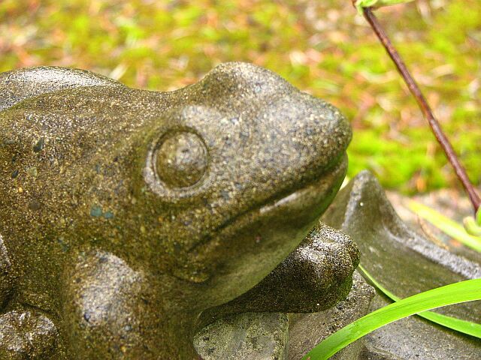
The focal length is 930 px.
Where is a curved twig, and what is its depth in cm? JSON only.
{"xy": [424, 108], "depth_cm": 45.1}
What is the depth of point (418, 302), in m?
0.374
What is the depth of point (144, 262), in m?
0.343
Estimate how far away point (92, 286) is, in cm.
34.1
